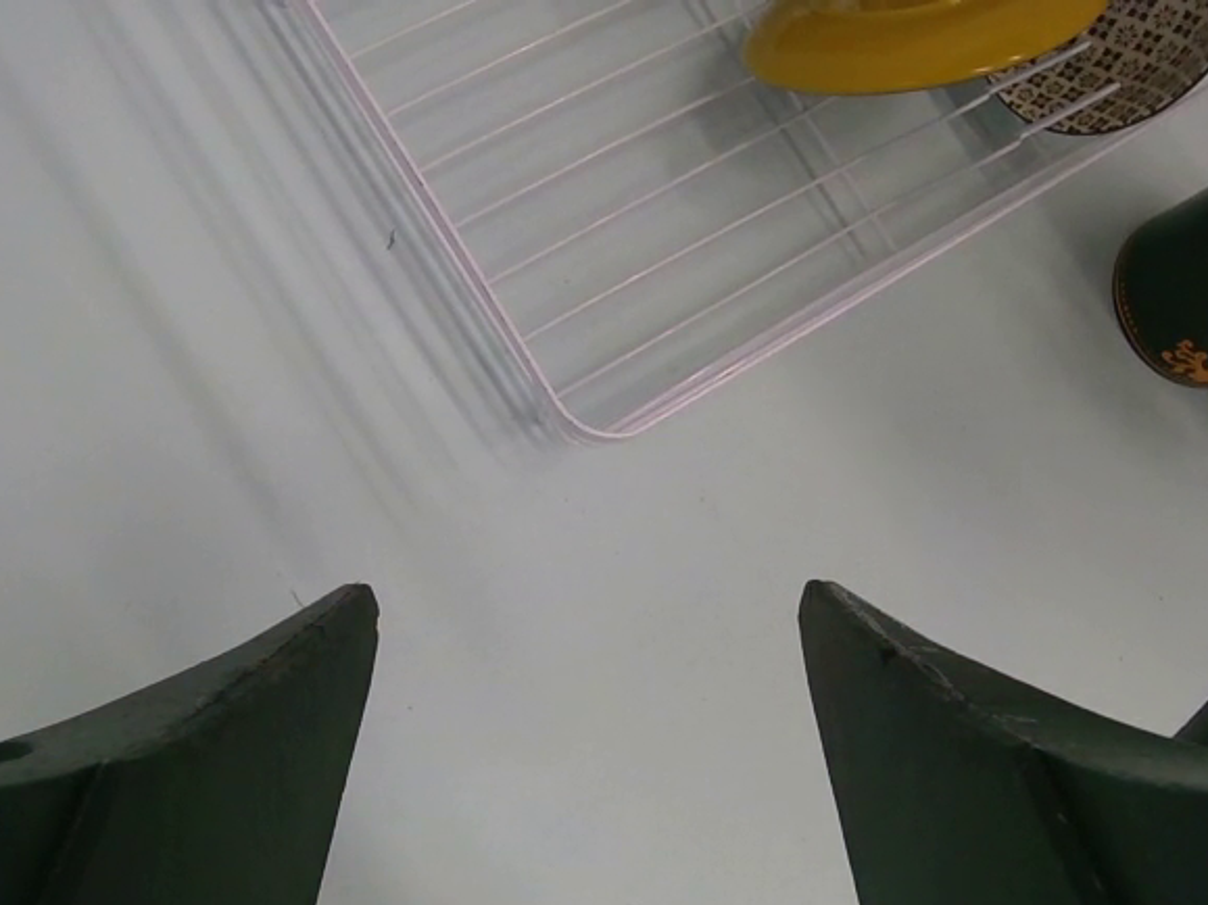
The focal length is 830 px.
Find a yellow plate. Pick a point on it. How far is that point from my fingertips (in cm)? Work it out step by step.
Where the fingertips would meet: pixel (594, 578), depth ≈ 14.9 cm
Yellow plate: pixel (923, 38), depth ≈ 31.5 cm
Ahead = object depth − fingertip depth = 31.5 − 14.9 = 16.6 cm
Right of the fingertips ≈ 12.2 cm
Down from the fingertips ≈ -18.5 cm
Total distance = √(ahead² + right² + down²) = √(16.6² + 12.2² + (-18.5)²) = 27.7 cm
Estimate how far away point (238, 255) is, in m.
0.357
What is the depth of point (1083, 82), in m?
0.403
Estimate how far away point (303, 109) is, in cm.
37.1
